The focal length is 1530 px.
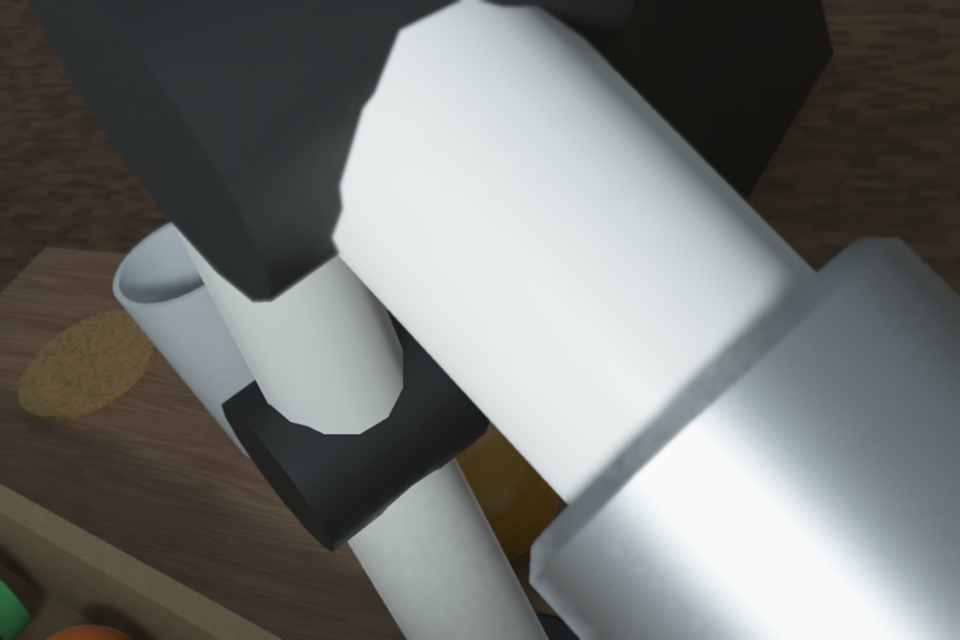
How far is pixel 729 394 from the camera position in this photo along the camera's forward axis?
159 millimetres

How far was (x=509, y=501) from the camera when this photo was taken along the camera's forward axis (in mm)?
596

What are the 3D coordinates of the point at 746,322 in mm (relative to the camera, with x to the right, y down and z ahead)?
(30, 0, 172)

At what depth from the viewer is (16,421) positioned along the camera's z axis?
842 mm

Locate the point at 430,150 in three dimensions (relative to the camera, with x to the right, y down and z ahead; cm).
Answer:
(-0.6, -2.0, 17.7)

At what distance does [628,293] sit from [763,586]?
3.6 cm

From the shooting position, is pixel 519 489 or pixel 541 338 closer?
pixel 541 338

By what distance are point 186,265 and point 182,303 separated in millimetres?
66

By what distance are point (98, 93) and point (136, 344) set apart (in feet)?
2.18

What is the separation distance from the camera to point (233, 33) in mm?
171

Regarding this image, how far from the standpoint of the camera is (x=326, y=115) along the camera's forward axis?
0.18 m

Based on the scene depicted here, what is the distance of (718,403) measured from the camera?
159mm

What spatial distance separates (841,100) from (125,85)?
238.5 centimetres

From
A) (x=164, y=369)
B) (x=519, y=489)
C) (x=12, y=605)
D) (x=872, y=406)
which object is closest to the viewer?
(x=872, y=406)

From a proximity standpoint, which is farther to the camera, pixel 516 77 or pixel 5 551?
pixel 5 551

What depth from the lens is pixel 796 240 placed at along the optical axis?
223.8cm

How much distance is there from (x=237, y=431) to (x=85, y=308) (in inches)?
18.82

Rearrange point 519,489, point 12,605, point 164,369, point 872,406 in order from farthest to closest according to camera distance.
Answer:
1. point 164,369
2. point 12,605
3. point 519,489
4. point 872,406

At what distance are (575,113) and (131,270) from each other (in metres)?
0.56

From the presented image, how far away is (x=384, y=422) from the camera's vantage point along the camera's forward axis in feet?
1.42

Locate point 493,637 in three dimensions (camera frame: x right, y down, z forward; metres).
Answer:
(0.004, 0.103, 0.495)

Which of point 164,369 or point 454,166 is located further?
point 164,369

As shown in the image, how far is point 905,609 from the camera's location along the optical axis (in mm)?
154
